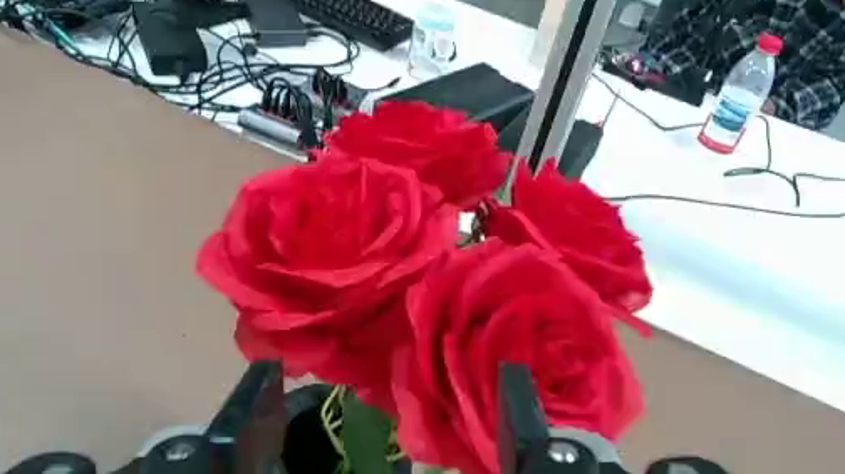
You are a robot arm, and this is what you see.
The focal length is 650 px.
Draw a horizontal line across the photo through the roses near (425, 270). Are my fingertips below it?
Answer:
Yes.
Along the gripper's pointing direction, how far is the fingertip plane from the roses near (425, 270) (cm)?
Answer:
5.3 cm.
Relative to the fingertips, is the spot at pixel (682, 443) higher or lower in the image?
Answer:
Lower.
